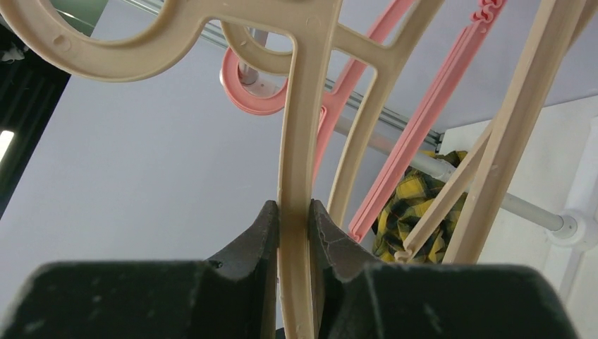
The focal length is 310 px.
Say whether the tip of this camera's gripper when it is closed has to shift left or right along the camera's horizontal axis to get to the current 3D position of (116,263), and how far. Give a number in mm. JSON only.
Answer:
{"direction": "left", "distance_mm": 20}

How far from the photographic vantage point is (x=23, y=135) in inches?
87.28

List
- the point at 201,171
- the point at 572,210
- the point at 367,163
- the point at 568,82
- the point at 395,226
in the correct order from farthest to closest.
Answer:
the point at 367,163
the point at 201,171
the point at 395,226
the point at 568,82
the point at 572,210

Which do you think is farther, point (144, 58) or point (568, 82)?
point (568, 82)

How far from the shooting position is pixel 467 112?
2.366 ft

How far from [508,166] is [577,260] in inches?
17.28

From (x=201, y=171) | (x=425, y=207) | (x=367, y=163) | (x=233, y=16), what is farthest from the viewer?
(x=367, y=163)

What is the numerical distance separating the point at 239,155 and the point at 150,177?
0.219 metres

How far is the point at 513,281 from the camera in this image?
0.110 feet

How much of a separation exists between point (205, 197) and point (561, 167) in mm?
723

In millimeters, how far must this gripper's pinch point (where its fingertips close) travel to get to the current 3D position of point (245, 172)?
649

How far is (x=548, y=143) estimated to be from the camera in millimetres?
546

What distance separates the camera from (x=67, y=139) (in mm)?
692

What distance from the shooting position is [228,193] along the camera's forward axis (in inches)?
30.47

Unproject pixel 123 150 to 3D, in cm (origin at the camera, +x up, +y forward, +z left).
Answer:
(4.7, 72.0, 41.3)

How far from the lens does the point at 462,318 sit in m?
0.031

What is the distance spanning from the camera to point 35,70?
2.199m

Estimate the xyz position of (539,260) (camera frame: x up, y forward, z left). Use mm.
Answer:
(-145, 490, -393)

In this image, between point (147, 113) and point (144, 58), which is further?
point (147, 113)

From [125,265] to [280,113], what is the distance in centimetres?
79.2

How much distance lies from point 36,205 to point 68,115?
212 mm

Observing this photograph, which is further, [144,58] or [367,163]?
[367,163]

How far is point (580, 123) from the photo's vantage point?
510 mm

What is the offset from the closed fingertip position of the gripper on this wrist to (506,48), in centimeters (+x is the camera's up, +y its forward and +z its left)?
(21.3, 33.7, -33.9)

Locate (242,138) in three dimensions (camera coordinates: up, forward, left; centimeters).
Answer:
(8.4, 78.6, 14.1)

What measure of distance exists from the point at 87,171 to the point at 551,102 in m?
0.979

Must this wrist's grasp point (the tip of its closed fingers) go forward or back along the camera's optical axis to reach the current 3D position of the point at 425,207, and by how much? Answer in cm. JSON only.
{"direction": "forward", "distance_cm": 49.1}
